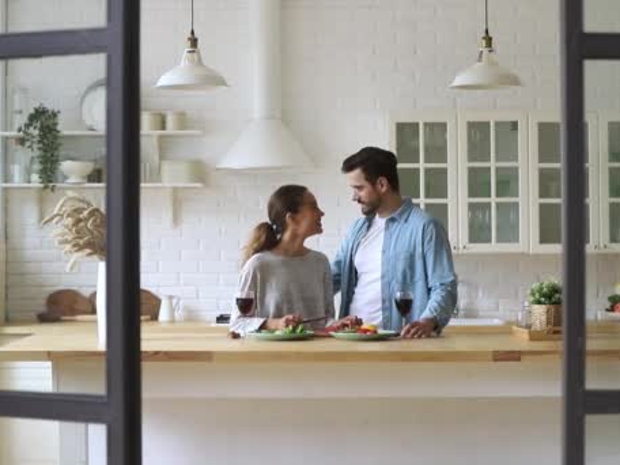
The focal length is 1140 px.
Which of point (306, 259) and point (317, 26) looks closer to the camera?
point (306, 259)

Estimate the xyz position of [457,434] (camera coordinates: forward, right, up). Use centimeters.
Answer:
(448, 58, -79)

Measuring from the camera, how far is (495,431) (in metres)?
4.50

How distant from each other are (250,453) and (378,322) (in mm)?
801

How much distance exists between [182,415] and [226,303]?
2875 millimetres

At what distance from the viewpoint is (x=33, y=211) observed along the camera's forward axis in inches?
118

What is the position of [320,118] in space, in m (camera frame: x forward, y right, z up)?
(7.38, 0.07, 0.73)

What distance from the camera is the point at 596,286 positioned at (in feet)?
8.75

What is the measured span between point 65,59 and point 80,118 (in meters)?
0.38

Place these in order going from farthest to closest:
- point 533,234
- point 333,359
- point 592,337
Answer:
1. point 533,234
2. point 333,359
3. point 592,337

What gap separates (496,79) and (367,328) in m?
1.79

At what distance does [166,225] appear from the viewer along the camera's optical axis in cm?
736

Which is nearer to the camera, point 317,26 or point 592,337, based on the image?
point 592,337

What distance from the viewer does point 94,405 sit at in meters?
2.38

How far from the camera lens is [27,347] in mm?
3969

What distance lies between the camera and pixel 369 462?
14.7 feet

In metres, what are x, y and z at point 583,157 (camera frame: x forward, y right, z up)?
(2.43, 0.58, 0.16)

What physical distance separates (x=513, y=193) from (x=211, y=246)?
6.34 ft

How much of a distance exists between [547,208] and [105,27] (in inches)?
200

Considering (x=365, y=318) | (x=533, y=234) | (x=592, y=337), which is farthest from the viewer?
(x=533, y=234)

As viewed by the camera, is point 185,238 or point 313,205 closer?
point 313,205

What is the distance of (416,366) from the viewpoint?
14.1 ft

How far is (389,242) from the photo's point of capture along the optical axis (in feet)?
15.9
